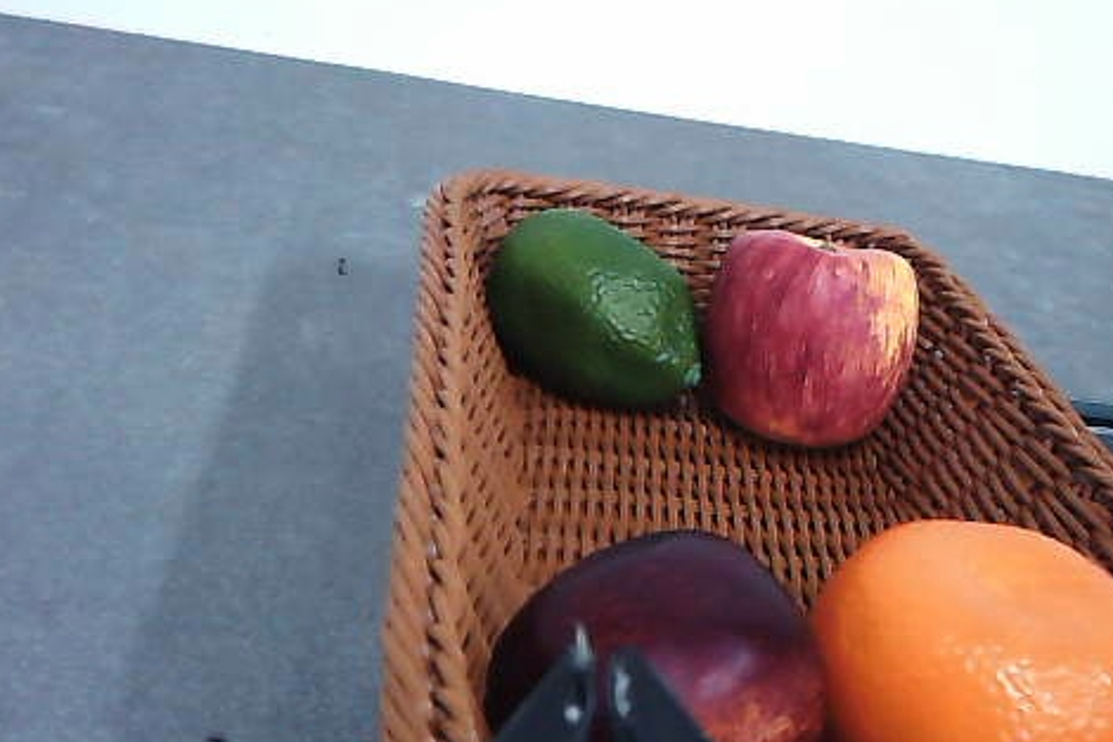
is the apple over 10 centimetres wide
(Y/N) N.
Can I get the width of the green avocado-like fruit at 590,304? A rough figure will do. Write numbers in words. Eight centimetres.
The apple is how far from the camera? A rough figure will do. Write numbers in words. Thirty-four centimetres.
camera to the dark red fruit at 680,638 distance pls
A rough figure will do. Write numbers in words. Twenty centimetres.
